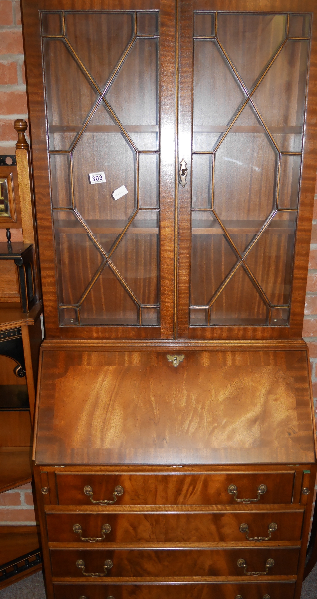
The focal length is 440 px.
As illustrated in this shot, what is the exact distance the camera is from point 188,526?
1.39 meters

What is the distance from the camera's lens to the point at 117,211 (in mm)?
1425

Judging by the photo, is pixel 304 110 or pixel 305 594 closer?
pixel 304 110

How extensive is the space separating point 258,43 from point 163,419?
1.14 meters

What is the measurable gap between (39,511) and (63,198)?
39.0 inches

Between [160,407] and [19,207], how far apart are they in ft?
2.86

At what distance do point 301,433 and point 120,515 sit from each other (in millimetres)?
624

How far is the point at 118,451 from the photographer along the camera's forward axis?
133 cm

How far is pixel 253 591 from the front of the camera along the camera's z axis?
146 centimetres

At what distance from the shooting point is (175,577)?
4.72 ft

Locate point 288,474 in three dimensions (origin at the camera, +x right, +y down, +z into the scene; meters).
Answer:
(0.40, 0.54, 1.35)

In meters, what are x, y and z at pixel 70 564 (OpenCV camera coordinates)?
(-0.29, 0.87, 1.42)

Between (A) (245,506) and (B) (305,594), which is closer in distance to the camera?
(A) (245,506)

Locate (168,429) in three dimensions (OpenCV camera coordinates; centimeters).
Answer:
(3, 40, 136)

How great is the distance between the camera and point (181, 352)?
1.46 m

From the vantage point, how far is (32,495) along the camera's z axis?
75.7 inches

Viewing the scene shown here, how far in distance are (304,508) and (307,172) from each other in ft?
3.42

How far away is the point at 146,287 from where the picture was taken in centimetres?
146

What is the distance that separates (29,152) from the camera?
1.56 m

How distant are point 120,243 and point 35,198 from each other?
0.98 feet
